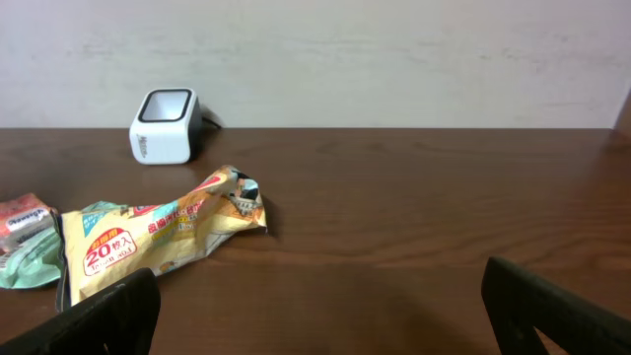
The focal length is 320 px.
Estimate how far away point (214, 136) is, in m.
0.576
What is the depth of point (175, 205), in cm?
29.3
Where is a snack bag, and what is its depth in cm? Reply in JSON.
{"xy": [121, 238], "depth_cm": 25.4}
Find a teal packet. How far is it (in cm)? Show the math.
Location: (32, 265)
Edge pixels: (29, 238), (31, 287)
Size in pixels = sqrt((31 - 29)^2 + (287 - 238)^2) = 49 px
Physical size: about 4.8 cm
Depth = focal length * physical size / size in pixels = 320 * 4.8 / 49 = 31.3 cm
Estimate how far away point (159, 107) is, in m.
0.496
